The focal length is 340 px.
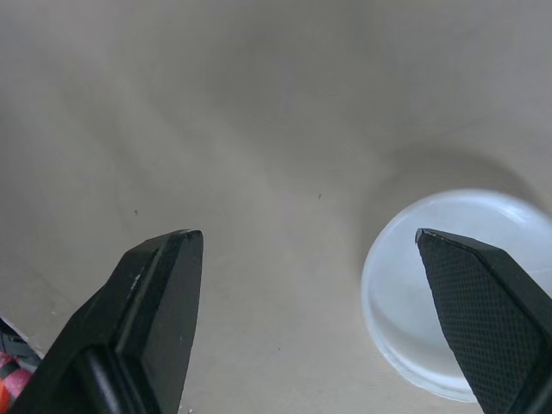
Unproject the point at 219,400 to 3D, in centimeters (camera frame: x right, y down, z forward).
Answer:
(-2.2, 7.5, 13.0)

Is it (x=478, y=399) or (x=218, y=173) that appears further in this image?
(x=218, y=173)

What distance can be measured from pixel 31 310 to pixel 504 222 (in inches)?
7.52

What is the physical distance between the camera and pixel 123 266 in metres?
0.07

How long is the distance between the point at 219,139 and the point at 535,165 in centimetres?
11.6

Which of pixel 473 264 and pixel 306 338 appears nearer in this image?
pixel 473 264

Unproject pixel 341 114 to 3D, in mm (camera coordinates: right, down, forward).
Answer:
(25, -35, 127)

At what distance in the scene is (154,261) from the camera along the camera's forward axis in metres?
0.07

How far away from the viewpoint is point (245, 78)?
132 millimetres

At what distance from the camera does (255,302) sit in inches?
5.12

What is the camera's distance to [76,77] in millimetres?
143

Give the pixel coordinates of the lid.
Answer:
(404, 293)

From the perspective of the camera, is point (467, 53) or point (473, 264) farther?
point (467, 53)

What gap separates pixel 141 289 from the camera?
6.3 cm

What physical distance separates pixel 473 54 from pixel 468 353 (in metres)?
0.10

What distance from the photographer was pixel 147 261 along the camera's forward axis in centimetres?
7.0

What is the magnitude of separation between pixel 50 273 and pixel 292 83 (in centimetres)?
12.9

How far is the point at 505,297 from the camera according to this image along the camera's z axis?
64 mm
